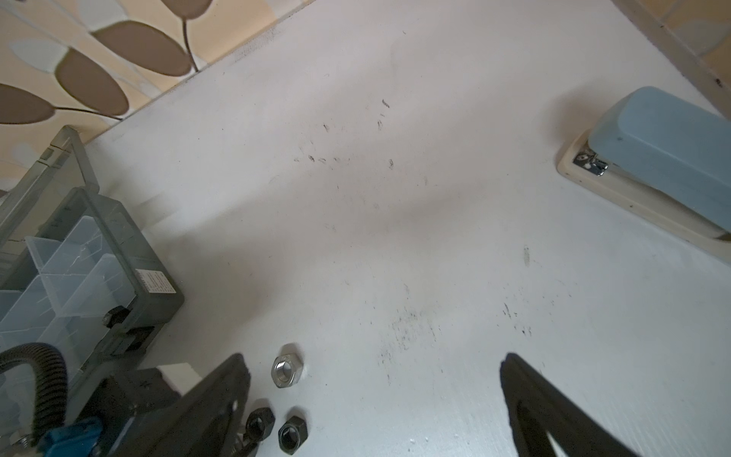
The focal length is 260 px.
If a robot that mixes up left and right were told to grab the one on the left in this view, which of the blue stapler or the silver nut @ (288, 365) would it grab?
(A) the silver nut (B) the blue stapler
(B)
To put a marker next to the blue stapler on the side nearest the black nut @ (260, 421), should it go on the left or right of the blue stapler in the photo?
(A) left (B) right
(A)
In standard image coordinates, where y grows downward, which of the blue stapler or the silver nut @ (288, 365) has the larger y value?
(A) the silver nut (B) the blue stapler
(A)
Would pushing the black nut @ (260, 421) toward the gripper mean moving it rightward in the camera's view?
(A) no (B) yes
(B)
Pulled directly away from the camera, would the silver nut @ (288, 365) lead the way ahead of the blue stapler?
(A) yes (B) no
(A)
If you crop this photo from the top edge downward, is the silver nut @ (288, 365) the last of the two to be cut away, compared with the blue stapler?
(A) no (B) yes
(B)
